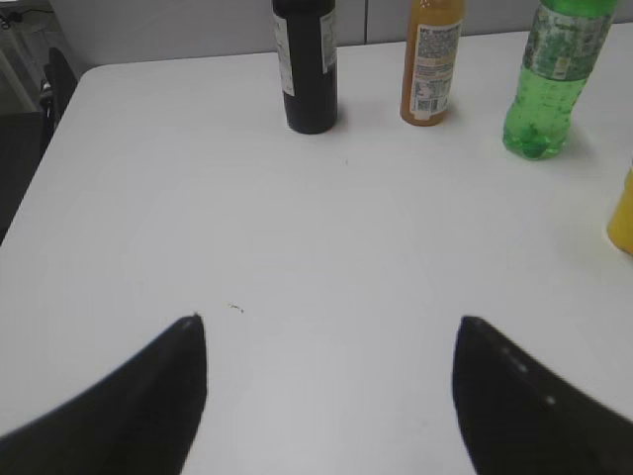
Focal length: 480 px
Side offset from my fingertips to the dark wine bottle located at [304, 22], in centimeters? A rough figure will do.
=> 2 cm left
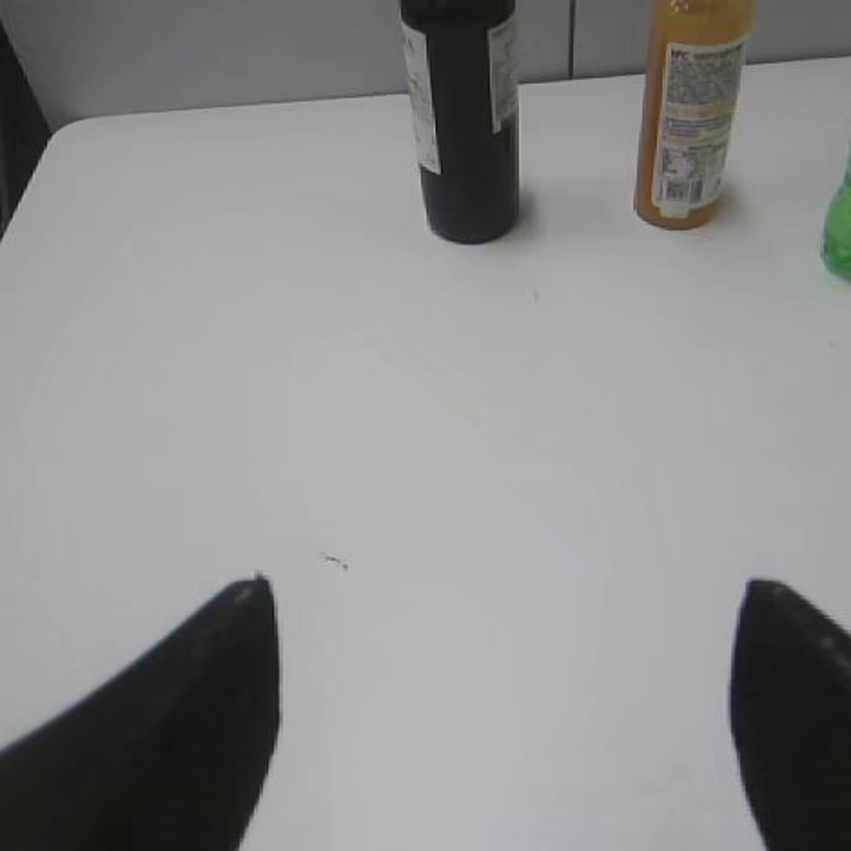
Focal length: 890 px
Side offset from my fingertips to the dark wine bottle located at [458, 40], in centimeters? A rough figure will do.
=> 2 cm left
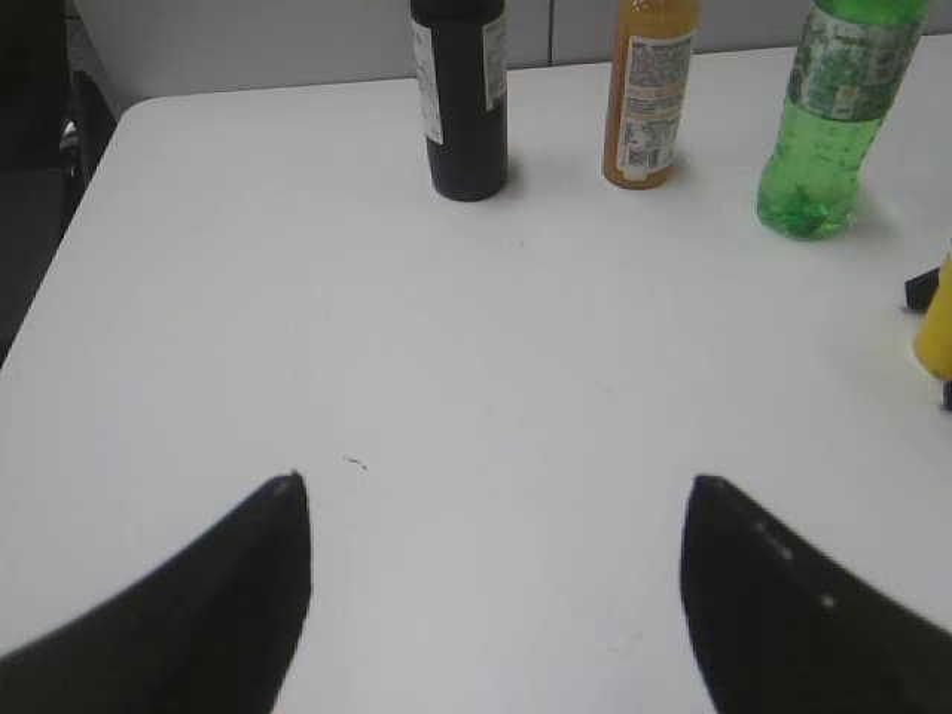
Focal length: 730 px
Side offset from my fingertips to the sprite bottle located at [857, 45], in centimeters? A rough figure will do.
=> 19 cm right
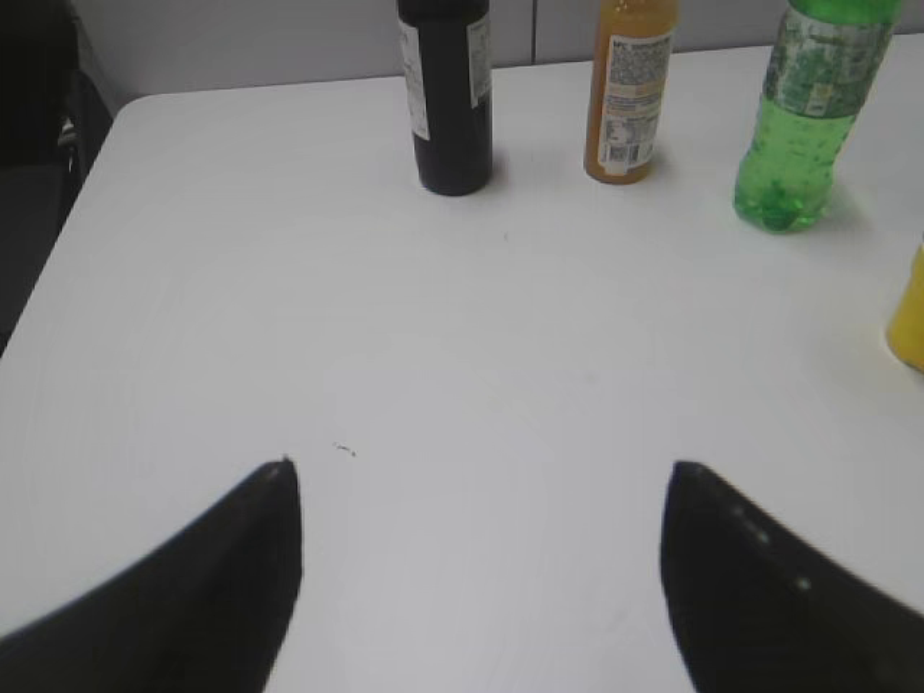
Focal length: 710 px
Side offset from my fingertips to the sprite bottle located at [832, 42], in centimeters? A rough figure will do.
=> 19 cm right
